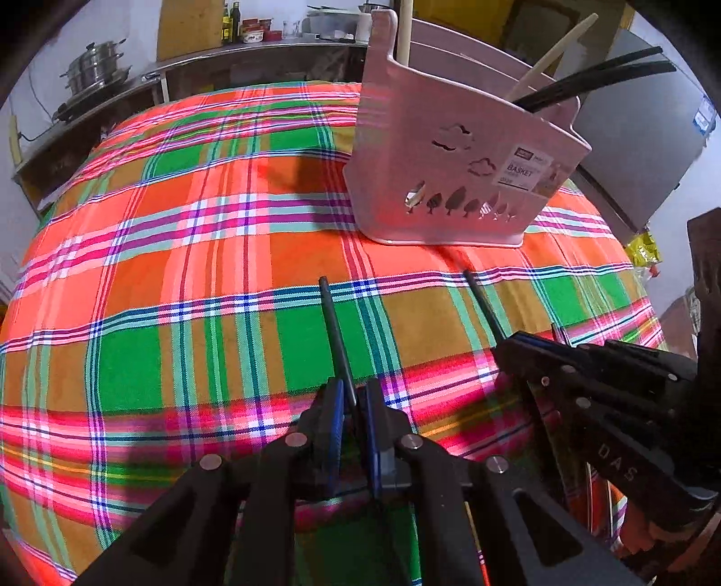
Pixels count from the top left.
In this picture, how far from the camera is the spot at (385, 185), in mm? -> 142 mm.
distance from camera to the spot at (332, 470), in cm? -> 7.3 cm.
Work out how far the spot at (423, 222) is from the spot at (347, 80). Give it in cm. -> 167.6 cm.
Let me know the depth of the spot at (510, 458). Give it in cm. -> 11.9 cm.
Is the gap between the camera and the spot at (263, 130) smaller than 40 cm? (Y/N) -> Y.
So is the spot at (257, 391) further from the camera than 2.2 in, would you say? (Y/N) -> Y.
